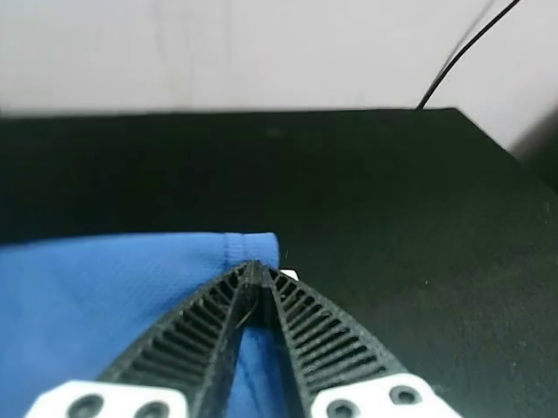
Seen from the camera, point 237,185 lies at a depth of 22.5 cm.
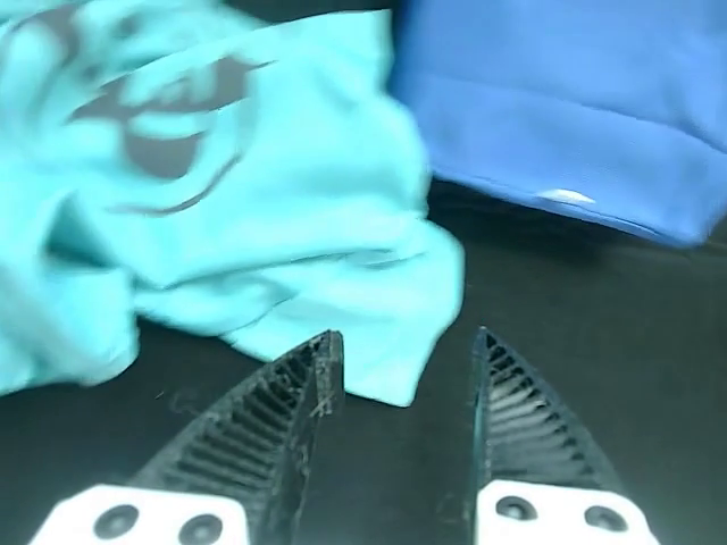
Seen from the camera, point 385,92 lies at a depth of 24.5 cm.
